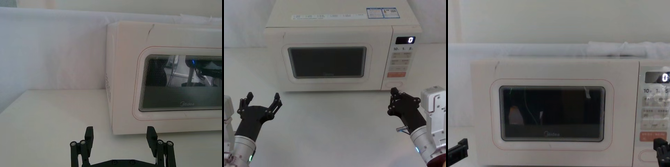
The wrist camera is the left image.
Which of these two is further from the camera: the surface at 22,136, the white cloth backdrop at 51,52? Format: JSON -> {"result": "white cloth backdrop at 51,52"}
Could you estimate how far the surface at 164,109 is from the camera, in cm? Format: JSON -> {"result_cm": 30.9}
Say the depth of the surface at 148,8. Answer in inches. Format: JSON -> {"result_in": 23.2}
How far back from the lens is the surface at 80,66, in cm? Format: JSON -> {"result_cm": 53.8}
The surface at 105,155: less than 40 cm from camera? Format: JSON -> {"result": true}
